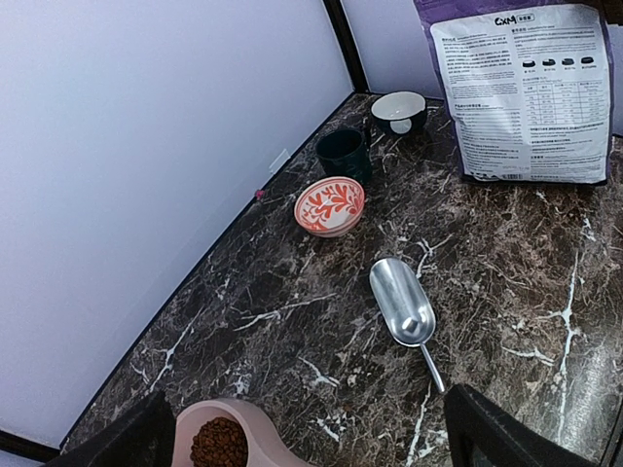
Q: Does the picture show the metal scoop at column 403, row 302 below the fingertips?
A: No.
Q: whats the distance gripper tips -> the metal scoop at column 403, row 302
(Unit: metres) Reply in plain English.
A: 0.310 m, roughly.
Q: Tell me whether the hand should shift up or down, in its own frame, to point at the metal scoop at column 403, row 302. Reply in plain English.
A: The gripper should go down.
